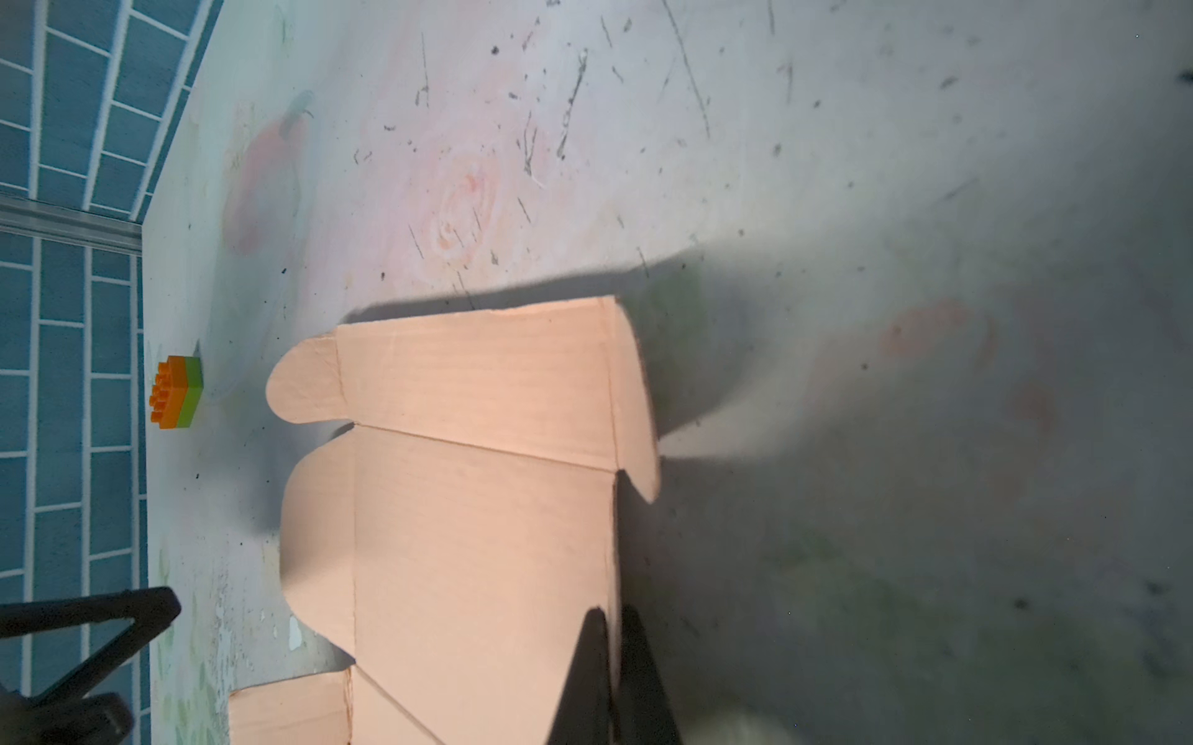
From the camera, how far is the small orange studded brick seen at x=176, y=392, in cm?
The camera sees the small orange studded brick seen at x=176, y=392 at a depth of 35.5 centimeters.
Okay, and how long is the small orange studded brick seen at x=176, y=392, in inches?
The length of the small orange studded brick seen at x=176, y=392 is about 2.7 inches.
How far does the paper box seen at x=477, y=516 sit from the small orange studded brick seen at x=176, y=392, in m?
Measured point to point, the small orange studded brick seen at x=176, y=392 and the paper box seen at x=477, y=516 are 0.394 meters apart.
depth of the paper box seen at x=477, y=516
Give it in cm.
Relative to the camera, the paper box seen at x=477, y=516 sits at a depth of 13.3 centimeters.
